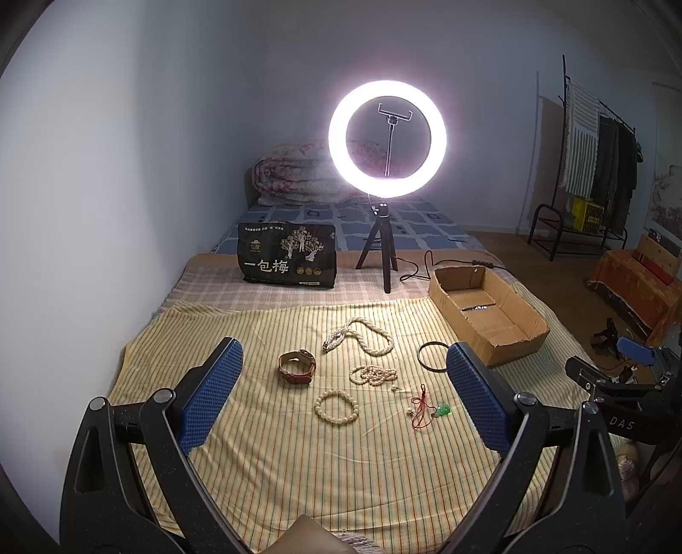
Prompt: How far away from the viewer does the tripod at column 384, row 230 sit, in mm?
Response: Around 596 mm

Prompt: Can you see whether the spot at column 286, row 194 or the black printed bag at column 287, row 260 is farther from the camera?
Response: The spot at column 286, row 194

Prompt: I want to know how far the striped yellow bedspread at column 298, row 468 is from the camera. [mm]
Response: Around 251 mm

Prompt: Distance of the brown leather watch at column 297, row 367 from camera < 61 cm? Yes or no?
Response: Yes

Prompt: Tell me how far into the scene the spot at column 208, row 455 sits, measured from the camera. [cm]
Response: Around 24.4 cm

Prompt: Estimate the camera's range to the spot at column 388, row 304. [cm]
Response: Around 54.6 cm

